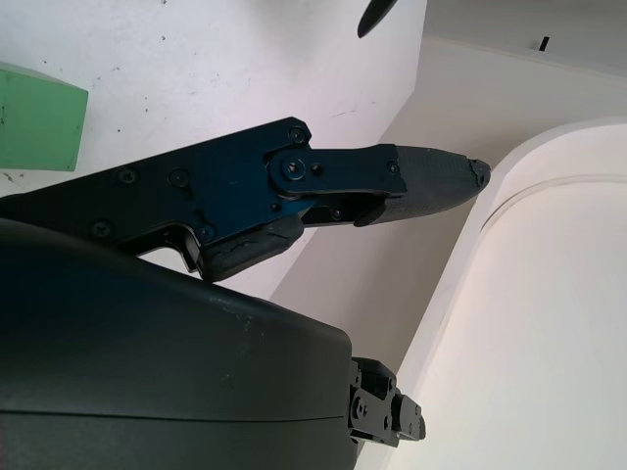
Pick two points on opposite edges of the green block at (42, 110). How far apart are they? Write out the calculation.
Real size ≈ 5.1 cm
Edges: (39, 168), (44, 75)
Size in pixels = sqrt((44 - 39)^2 + (168 - 75)^2) = 93 px
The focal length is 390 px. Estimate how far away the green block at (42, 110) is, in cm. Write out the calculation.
Distance = focal length * real size / size in pixels = 390 * 5.1 / 93 = 21.4 cm
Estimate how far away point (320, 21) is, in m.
0.49
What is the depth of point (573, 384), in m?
0.82
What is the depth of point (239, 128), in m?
0.44
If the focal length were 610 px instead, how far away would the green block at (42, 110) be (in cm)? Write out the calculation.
Distance = focal length * real size / size in pixels = 610 * 5.1 / 93 = 33.5 cm
